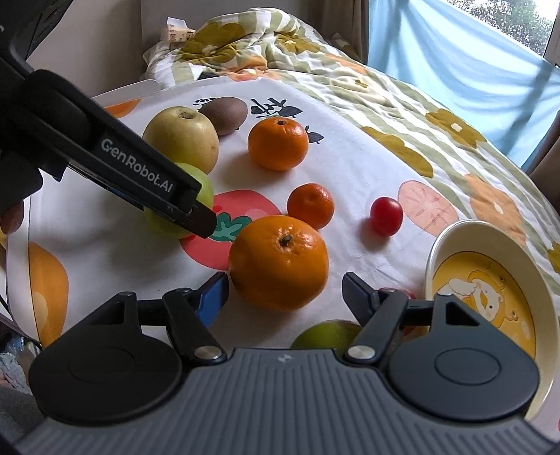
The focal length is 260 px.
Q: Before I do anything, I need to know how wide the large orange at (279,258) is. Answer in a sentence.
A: The true width of the large orange at (279,258) is 5.6 cm.
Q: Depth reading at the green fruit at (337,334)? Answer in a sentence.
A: The z-distance from the camera to the green fruit at (337,334) is 11.9 cm.
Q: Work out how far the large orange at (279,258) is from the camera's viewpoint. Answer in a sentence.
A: The large orange at (279,258) is at a depth of 13.6 cm.
